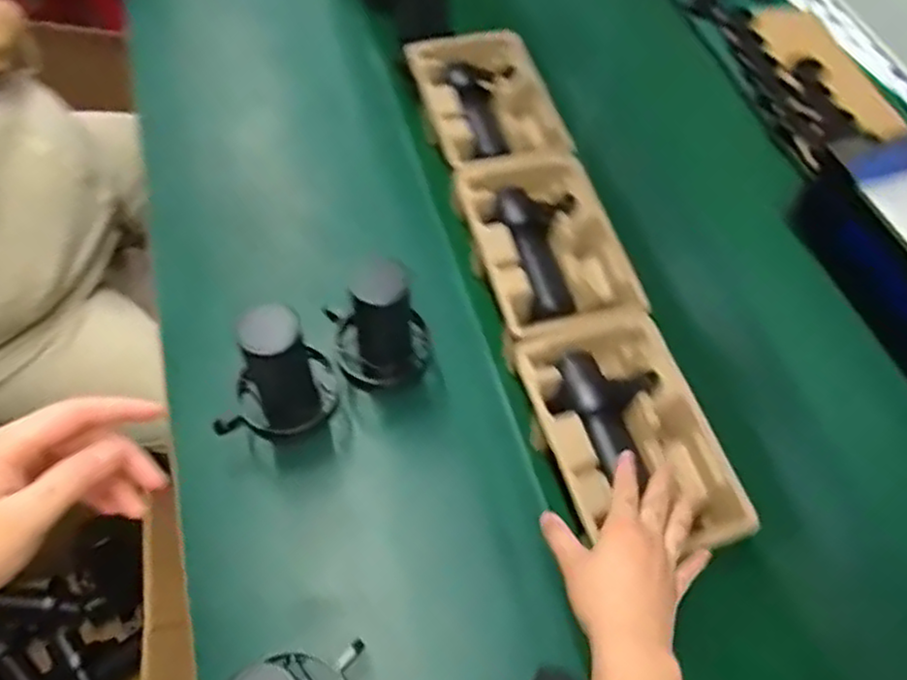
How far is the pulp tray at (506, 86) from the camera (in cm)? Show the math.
Edge pixels: (404, 46), (576, 150)
True size ≈ 25.3 cm
Size in the image = sqrt((576 - 404)^2 + (150 - 46)^2) = 201 px
Focal length ≈ 700 px
Distance from the camera = focal length * true size / size in the image = 700 * 25.3 / 201 = 88.1 cm
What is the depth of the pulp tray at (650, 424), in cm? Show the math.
Edge pixels: (571, 318), (689, 553)
True size ≈ 24.3 cm
Size in the image = sqrt((689 - 571)^2 + (553 - 318)^2) = 263 px
Distance from the camera = focal length * true size / size in the image = 700 * 24.3 / 263 = 64.7 cm
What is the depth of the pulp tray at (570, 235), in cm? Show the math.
Edge pixels: (454, 173), (649, 309)
True size ≈ 25.7 cm
Size in the image = sqrt((649 - 454)^2 + (309 - 173)^2) = 238 px
Distance from the camera = focal length * true size / size in the image = 700 * 25.7 / 238 = 75.6 cm
